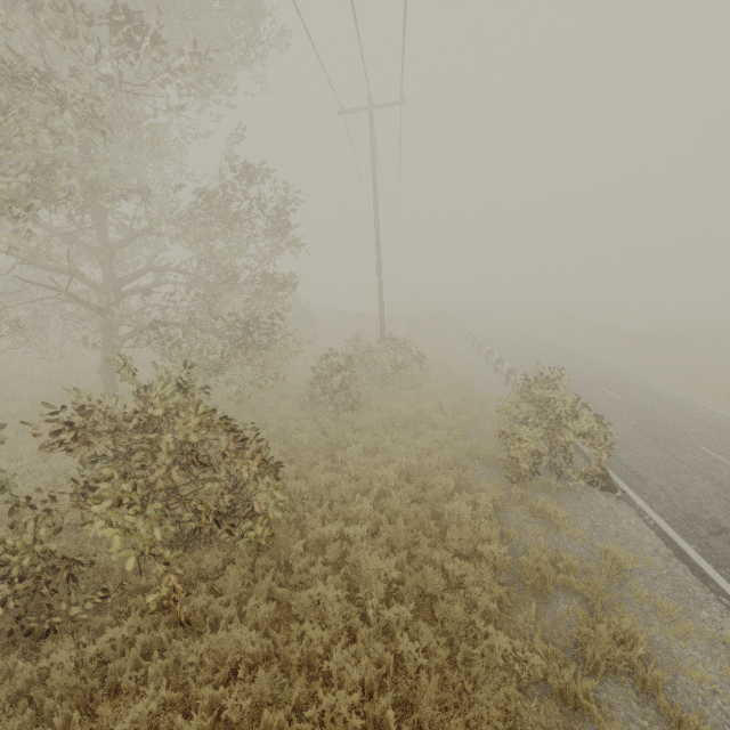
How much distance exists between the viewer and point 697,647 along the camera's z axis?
5402 mm

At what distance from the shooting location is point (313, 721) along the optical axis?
172 inches

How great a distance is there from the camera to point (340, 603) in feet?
19.0

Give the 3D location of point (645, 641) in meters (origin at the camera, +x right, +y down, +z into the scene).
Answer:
(3.88, 3.84, 5.06)

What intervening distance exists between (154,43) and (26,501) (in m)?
7.65

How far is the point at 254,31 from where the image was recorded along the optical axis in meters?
10.4

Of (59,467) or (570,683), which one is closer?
(570,683)

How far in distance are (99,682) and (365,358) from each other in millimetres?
13317

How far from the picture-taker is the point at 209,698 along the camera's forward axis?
4453 millimetres

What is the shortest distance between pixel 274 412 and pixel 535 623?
992 cm

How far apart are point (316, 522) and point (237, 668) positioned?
283 cm

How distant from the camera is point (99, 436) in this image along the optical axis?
15.9ft

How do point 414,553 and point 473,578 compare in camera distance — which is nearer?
point 473,578

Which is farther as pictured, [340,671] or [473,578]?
[473,578]

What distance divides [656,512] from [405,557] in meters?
5.95

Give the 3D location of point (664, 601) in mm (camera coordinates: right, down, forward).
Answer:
(4903, 3875, 5977)

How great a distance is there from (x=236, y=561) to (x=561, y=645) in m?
5.29

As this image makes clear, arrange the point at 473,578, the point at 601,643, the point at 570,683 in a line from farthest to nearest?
the point at 473,578
the point at 601,643
the point at 570,683

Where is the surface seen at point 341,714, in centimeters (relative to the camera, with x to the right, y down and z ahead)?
(-27, 406, 424)

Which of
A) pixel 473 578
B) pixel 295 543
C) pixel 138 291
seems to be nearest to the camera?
pixel 473 578

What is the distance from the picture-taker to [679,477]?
31.3 feet

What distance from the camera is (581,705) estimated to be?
15.1ft

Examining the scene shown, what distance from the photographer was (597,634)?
499cm
